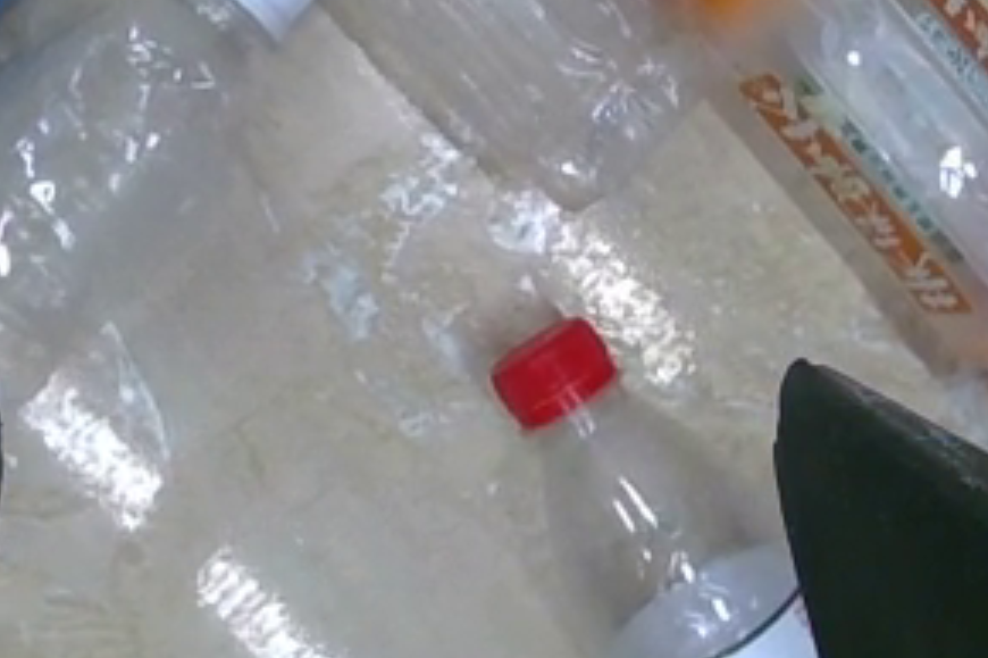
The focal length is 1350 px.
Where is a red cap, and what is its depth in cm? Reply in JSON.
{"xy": [557, 373], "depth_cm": 35.4}
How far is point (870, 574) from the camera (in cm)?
11.8
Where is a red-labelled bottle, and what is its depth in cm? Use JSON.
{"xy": [686, 605], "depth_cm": 34.3}
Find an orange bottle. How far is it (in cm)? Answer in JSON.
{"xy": [884, 90], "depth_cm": 32.8}
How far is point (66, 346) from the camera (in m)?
0.359
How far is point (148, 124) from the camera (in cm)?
33.0
